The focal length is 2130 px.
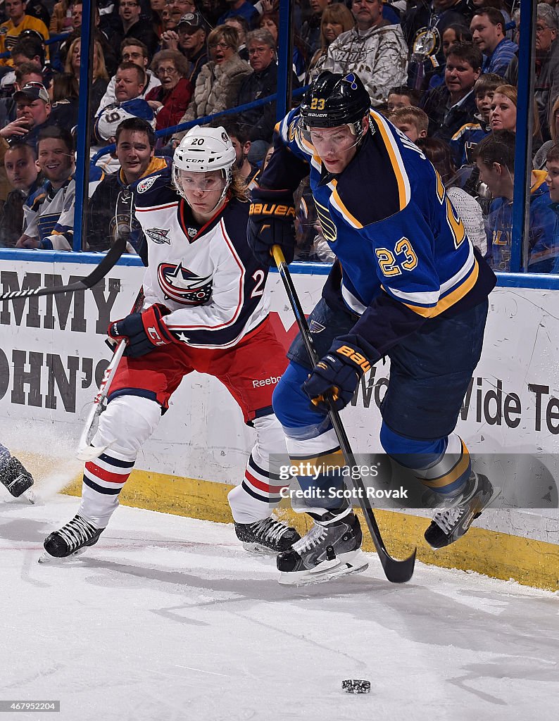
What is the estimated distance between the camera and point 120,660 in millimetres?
5016

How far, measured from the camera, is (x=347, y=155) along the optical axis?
5.44m

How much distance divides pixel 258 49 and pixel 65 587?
2.91 metres

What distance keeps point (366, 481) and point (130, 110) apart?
265 centimetres

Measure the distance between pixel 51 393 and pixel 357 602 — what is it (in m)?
3.38

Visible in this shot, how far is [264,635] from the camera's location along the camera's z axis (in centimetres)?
549

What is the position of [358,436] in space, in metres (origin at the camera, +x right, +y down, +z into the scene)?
(0.27, 0.26, 7.30)

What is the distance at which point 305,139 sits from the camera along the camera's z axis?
604 cm

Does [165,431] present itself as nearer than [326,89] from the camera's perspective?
No

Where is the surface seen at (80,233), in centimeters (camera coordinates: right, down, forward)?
(-88, -56, 936)

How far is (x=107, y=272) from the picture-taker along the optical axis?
7.74 meters

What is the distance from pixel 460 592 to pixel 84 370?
3.03 m

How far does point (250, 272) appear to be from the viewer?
6.91 m

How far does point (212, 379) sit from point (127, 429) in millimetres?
1356

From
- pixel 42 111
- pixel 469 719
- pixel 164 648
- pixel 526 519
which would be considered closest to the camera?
pixel 469 719

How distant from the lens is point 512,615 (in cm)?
589

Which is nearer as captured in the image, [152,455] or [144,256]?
[144,256]

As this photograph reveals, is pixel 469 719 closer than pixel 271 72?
Yes

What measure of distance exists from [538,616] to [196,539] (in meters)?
2.04

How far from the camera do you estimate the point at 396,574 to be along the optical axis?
595 centimetres

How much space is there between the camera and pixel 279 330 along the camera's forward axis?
7641 mm

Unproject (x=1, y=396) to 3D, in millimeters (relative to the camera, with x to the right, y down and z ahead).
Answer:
(-1258, 164, 9633)

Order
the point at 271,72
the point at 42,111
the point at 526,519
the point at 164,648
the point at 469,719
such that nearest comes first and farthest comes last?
the point at 469,719
the point at 164,648
the point at 526,519
the point at 271,72
the point at 42,111
